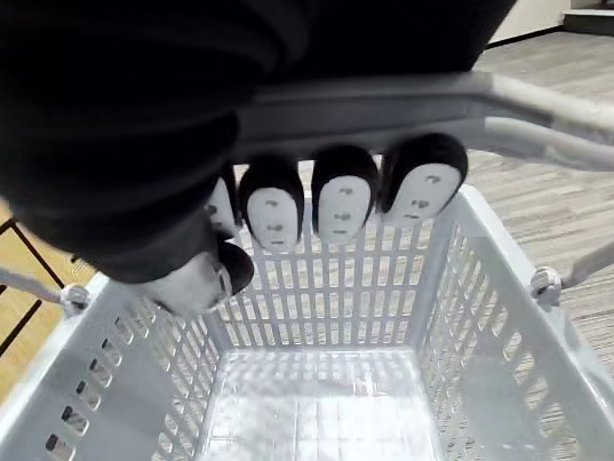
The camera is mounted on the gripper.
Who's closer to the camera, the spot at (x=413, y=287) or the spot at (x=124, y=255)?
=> spot at (x=124, y=255)
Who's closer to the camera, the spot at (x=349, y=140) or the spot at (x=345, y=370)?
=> spot at (x=349, y=140)
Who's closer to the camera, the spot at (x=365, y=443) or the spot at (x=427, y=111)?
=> spot at (x=427, y=111)
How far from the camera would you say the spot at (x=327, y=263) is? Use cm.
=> 32.4
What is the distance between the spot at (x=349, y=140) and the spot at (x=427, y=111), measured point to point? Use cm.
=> 1.6
